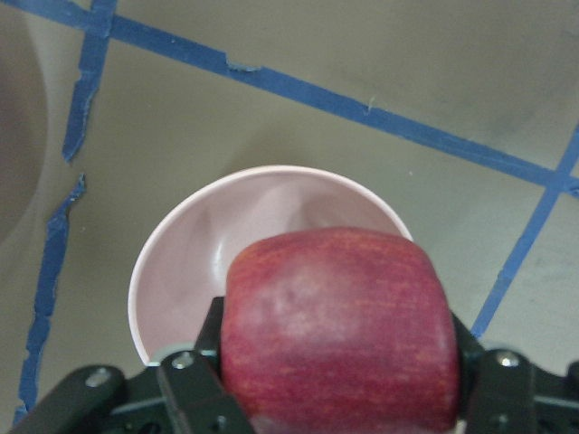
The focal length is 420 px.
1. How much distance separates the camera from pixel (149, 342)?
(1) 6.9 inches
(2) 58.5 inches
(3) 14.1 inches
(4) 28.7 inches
(1)
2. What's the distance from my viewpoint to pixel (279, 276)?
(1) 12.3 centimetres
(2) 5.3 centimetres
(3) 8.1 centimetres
(1)
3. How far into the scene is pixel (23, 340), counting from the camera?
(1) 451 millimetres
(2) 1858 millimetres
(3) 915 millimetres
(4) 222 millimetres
(4)
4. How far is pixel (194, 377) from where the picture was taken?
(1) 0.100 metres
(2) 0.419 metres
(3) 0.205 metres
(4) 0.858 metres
(1)
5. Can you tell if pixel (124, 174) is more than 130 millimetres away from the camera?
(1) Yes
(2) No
(1)
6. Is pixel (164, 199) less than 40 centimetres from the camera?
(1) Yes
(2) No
(1)
